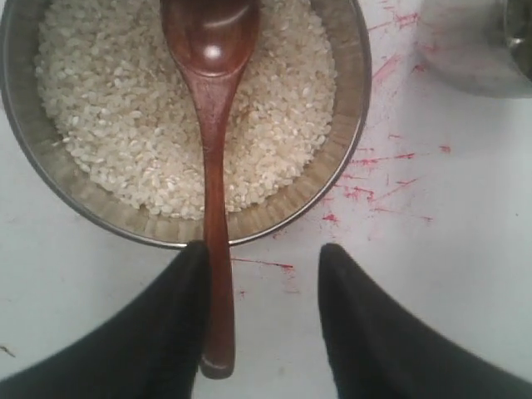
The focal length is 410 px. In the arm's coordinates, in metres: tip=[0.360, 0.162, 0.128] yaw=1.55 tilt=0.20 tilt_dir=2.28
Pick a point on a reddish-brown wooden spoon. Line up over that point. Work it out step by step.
Reddish-brown wooden spoon: pixel (214, 165)
Spot straight below the gripper: (238, 211)
Gap right in the picture ≈ -0.012 m
Gap up in the picture ≈ 0.025 m
Picture right, in the arm's axes = (cos(yaw), sin(yaw)) = (cos(1.55), sin(1.55)) = (0.021, 1.000)
Picture up, in the arm's axes = (-sin(yaw), cos(yaw)) = (-1.000, 0.021)
Move = gap right × picture right + gap up × picture up = -0.012 × (0.021, 1.000) + 0.025 × (-1.000, 0.021) = (-0.025, -0.011) m
New position = tip + move = (0.360, 0.162) + (-0.025, -0.011) = (0.335, 0.151) m
Length of the move = √((-0.025)² + (-0.011)²) = 0.027 m
Lined up before the move (within 0.02 m)? 0.027 ≥ 0.02, so no
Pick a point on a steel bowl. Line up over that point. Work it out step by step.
Steel bowl: pixel (330, 158)
Spot straight below the gripper: (238, 211)
Gap right in the picture ≈ 0.040 m
Gap up in the picture ≈ 0.028 m
Picture right, in the arm's axes = (cos(yaw), sin(yaw)) = (cos(1.55), sin(1.55)) = (0.021, 1.000)
Picture up, in the arm's axes = (-sin(yaw), cos(yaw)) = (-1.000, 0.021)
Move = gap right × picture right + gap up × picture up = 0.040 × (0.021, 1.000) + 0.028 × (-1.000, 0.021) = (-0.027, 0.041) m
New position = tip + move = (0.360, 0.162) + (-0.027, 0.041) = (0.333, 0.203) m
Length of the move = √((-0.027)² + 0.041²) = 0.049 m
Lined up before the move (within 0.02 m)? 0.049 ≥ 0.02, so no
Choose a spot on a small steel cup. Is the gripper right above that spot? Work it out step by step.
Small steel cup: pixel (474, 51)
Spot straight below the gripper: (238, 211)
Gap right in the picture ≈ 0.103 m
Gap up in the picture ≈ 0.076 m
Picture right, in the arm's axes = (cos(yaw), sin(yaw)) = (cos(1.55), sin(1.55)) = (0.021, 1.000)
Picture up, in the arm's axes = (-sin(yaw), cos(yaw)) = (-1.000, 0.021)
Move = gap right × picture right + gap up × picture up = 0.103 × (0.021, 1.000) + 0.076 × (-1.000, 0.021) = (-0.074, 0.105) m
New position = tip + move = (0.360, 0.162) + (-0.074, 0.105) = (0.286, 0.267) m
Length of the move = √((-0.074)² + 0.105²) = 0.128 m
Lined up (within 0.02 m)? 0.128 ≥ 0.02, so no
